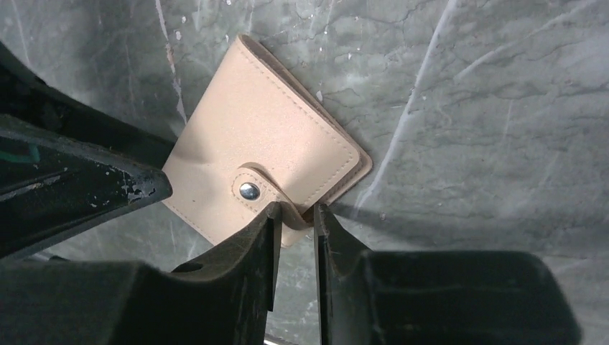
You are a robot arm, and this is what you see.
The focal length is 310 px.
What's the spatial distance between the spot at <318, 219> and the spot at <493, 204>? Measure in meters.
0.069 m
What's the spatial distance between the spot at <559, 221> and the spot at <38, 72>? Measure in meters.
0.317 m
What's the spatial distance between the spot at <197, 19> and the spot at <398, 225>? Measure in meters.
0.136 m
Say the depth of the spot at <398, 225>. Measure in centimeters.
14.3 cm
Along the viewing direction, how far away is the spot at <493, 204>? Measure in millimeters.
122 mm
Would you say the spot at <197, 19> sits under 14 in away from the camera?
yes
